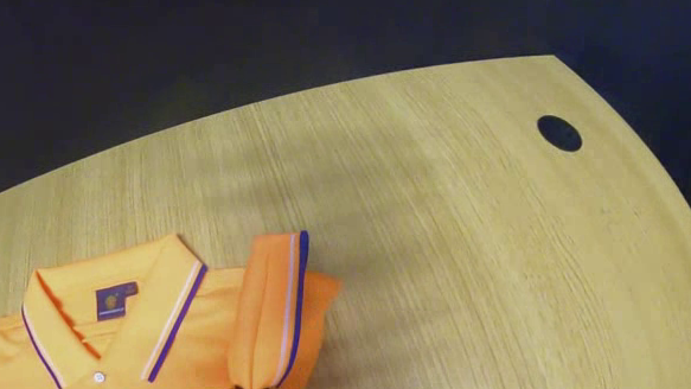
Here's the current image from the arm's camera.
Estimate how far from the lens the shirt at (x=77, y=380) is. Tell me briefly.
=> Roughly 8.1in.
Need the camera-distance difference: the surface at (x=539, y=52) minus the surface at (x=408, y=238). Tell me briefly.
=> Approximately 5.1in.
What distance is the desk at (x=491, y=297) from the camera at? Tell me briefly.
=> 10.8in, roughly.
Need the closer of the surface at (x=409, y=265) and the surface at (x=260, y=99) to the camera. Answer in a sentence.
=> The surface at (x=409, y=265) sits closer.
